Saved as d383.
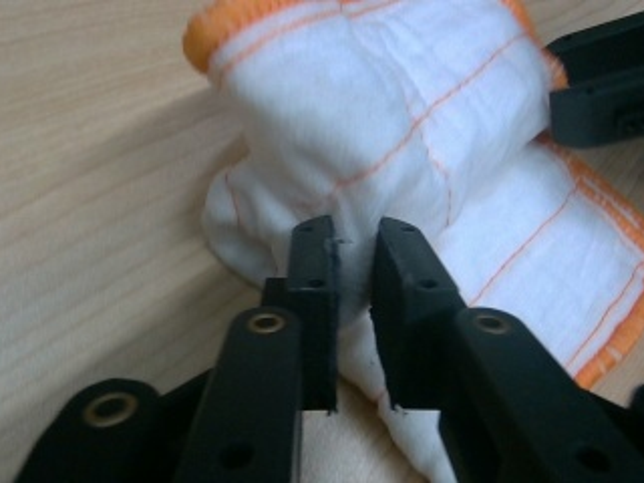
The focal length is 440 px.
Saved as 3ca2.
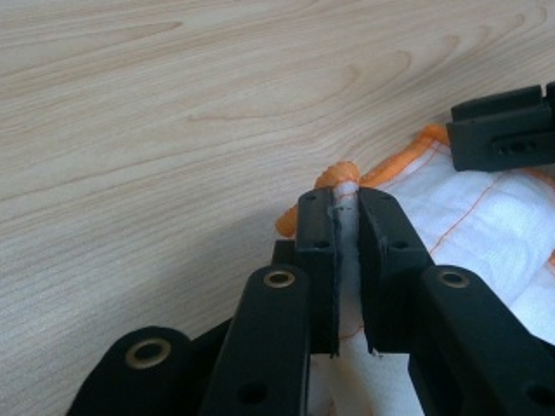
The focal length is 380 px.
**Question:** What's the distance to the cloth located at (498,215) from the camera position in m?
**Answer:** 0.149

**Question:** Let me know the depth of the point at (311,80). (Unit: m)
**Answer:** 0.196

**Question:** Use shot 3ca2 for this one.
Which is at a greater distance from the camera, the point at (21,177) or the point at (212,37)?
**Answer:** point at (212,37)

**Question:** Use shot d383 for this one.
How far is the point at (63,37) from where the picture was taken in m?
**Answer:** 0.141

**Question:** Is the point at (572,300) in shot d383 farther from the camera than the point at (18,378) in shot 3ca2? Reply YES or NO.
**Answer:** YES.

